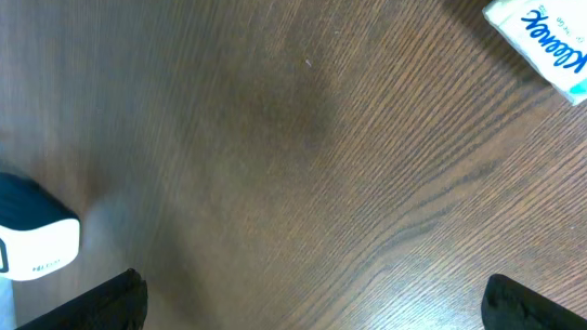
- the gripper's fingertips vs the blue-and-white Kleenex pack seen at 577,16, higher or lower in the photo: lower
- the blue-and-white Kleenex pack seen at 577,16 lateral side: right
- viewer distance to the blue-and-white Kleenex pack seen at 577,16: 121 mm
